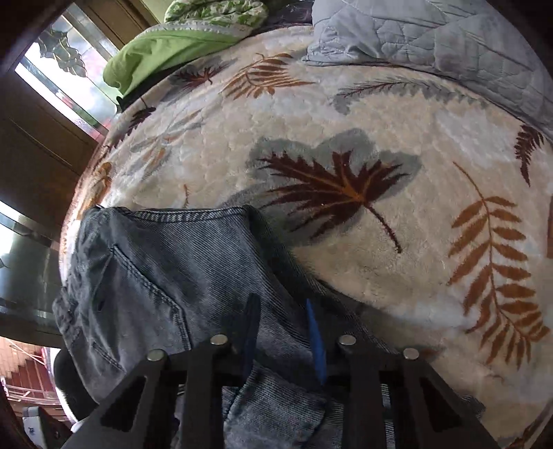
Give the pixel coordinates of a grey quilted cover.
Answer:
(432, 38)

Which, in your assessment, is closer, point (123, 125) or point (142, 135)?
point (142, 135)

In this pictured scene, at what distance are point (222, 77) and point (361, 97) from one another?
24.7 cm

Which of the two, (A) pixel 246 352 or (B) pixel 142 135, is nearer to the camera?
(A) pixel 246 352

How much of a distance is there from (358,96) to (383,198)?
135 mm

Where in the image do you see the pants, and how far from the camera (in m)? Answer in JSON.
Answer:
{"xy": [156, 276], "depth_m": 0.139}

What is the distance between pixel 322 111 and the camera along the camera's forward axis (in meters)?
0.186

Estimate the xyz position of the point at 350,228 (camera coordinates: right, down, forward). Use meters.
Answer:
(0.049, -0.010, 0.141)

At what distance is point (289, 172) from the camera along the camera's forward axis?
6.70 inches

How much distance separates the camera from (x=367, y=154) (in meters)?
0.156

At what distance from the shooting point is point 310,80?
21.1 cm

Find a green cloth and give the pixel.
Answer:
(166,48)

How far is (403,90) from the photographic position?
6.59 inches

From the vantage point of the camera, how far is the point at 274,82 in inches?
8.88

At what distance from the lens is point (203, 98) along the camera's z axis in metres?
0.263

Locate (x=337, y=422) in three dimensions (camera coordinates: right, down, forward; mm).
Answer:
(31, 97, 82)

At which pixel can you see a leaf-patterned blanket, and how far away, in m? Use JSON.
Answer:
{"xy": [346, 138], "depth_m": 0.167}

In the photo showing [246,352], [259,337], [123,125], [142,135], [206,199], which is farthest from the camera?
[123,125]

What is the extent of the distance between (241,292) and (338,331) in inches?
2.66

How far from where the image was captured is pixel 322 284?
12.9 cm

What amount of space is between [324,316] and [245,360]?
41 millimetres
